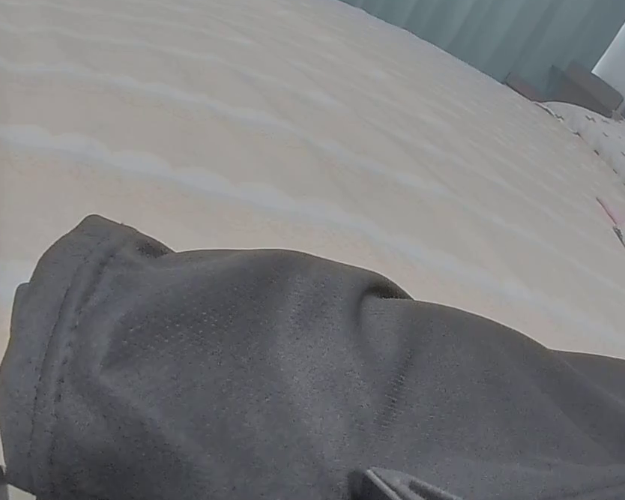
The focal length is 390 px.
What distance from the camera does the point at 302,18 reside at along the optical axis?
1.824ft

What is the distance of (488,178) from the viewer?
0.369 m

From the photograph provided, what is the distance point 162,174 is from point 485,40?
1.778 meters

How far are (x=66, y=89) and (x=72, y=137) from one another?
0.050 meters

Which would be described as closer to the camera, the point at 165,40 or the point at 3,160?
the point at 3,160

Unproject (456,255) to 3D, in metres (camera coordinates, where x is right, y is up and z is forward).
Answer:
(0.082, -0.002, 0.227)

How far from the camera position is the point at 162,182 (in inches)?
5.98

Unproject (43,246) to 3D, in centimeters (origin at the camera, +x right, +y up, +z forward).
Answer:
(-8.3, 0.3, 10.3)

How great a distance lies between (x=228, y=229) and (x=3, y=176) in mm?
90

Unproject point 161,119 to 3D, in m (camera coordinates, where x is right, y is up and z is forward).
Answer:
(-0.074, 0.069, 0.186)

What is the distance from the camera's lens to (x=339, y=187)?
8.47 inches

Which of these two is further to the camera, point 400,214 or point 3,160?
point 400,214

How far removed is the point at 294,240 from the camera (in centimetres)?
16.5

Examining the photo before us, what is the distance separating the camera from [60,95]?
0.542ft

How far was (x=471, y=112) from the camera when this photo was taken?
575 mm

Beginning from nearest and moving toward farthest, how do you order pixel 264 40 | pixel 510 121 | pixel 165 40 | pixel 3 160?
pixel 3 160, pixel 165 40, pixel 264 40, pixel 510 121

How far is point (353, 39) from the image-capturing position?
0.593 metres

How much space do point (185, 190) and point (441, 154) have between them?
258 millimetres

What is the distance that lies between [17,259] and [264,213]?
10.1 cm

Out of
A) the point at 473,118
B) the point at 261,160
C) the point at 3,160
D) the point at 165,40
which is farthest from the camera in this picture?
the point at 473,118

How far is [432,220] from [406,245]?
46mm

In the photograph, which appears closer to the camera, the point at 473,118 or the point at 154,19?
the point at 154,19

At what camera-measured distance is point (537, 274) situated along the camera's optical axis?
27.6 cm
